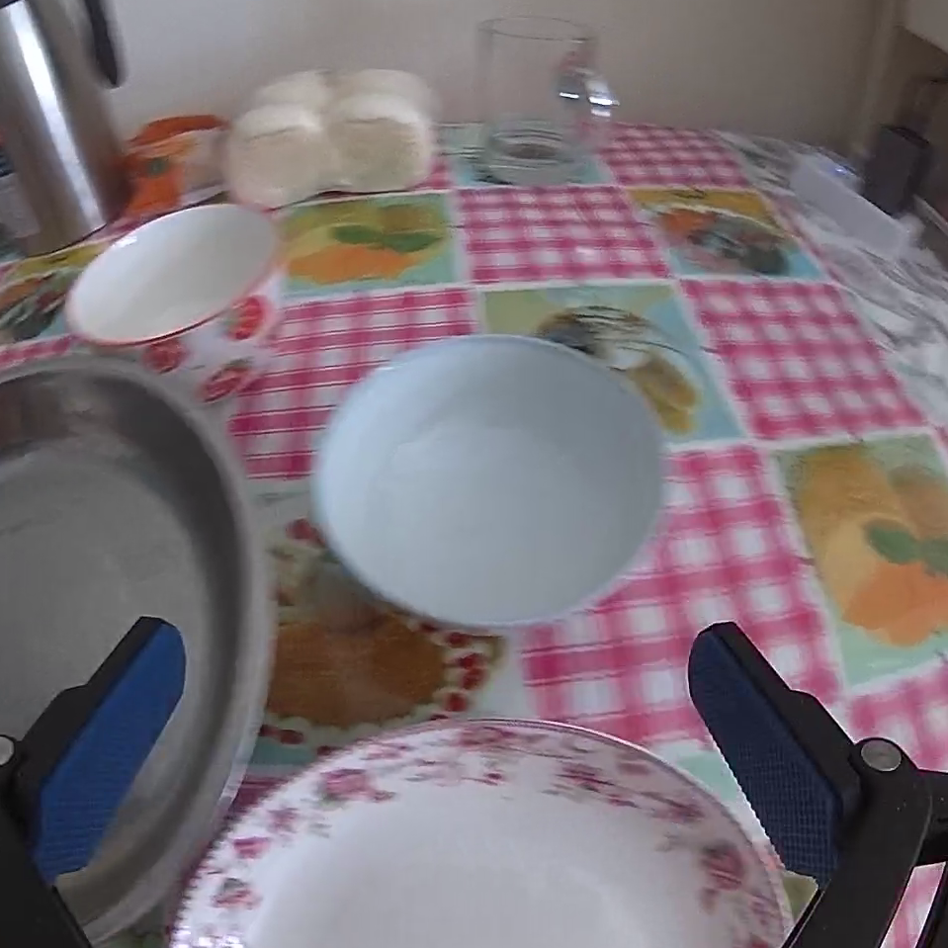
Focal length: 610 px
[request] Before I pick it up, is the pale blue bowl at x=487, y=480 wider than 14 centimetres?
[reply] no
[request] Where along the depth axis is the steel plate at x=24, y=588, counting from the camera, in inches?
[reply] approximately 7.7 inches
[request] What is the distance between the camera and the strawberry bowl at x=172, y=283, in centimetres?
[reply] approximately 30.8 centimetres
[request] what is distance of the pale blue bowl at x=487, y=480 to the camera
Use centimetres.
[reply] approximately 22.3 centimetres
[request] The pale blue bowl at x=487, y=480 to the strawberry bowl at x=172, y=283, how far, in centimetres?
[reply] approximately 21.3 centimetres
